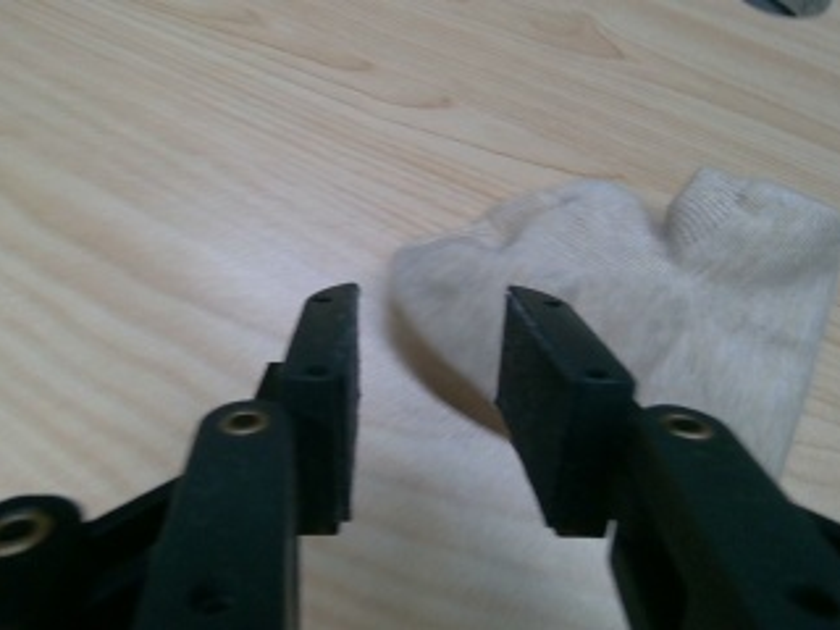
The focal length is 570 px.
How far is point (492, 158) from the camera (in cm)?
19.0
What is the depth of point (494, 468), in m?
0.142
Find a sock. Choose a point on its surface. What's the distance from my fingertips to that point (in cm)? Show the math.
Where the fingertips would meet: at (430, 348), depth: about 11.2 cm
Sock: at (699, 292), depth: about 15.7 cm
Ahead = object depth - fingertip depth = 15.7 - 11.2 = 4.5 cm
Right of the fingertips: about 7.8 cm
Down from the fingertips: about -1.3 cm
Total distance = sqrt(ahead^2 + right^2 + down^2) = sqrt(4.5^2 + 7.8^2 + (-1.3)^2) = 9.1 cm
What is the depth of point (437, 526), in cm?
13.5
